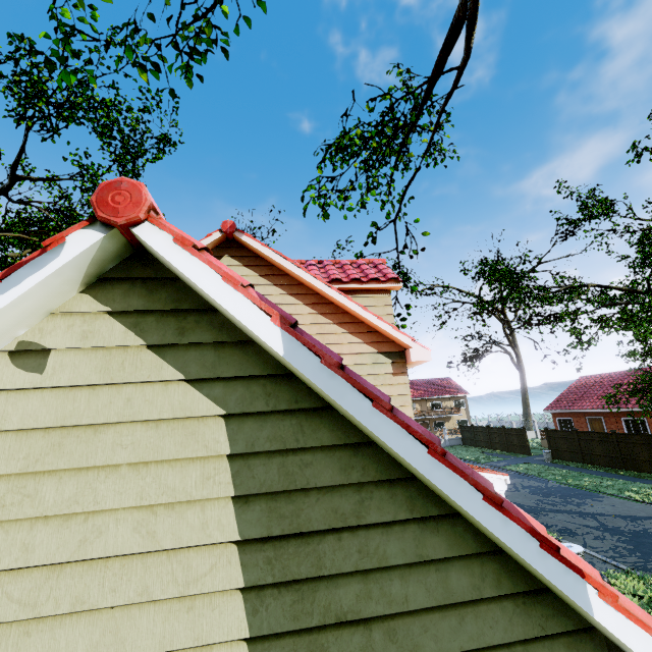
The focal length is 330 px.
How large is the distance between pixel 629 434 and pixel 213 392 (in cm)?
2905

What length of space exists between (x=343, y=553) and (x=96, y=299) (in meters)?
2.37

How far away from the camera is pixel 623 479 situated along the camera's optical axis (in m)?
19.9

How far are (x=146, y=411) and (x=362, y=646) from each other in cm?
194

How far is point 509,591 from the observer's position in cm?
211

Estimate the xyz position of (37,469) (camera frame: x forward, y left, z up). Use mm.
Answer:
(1958, 1735, -860)

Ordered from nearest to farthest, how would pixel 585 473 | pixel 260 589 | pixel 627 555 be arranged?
1. pixel 260 589
2. pixel 627 555
3. pixel 585 473

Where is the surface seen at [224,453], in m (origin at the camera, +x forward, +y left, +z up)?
(2.11, 0.66, -0.83)

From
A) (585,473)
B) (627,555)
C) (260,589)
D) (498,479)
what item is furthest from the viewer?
(585,473)

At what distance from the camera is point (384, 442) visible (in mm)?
1980

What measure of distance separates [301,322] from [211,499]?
5.66 meters

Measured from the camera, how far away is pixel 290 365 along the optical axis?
208cm

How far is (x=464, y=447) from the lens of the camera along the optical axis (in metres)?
38.7

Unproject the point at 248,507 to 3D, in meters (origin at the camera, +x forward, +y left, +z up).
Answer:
(2.06, 0.49, -1.15)

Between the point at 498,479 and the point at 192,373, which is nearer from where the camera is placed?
the point at 192,373

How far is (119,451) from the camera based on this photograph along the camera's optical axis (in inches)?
80.4

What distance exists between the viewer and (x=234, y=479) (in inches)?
82.0

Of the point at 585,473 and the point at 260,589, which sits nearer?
the point at 260,589

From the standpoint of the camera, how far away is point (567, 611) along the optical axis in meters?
2.13

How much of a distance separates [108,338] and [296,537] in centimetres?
180

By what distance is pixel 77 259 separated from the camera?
81.4 inches

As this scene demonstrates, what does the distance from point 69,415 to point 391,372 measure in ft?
20.8
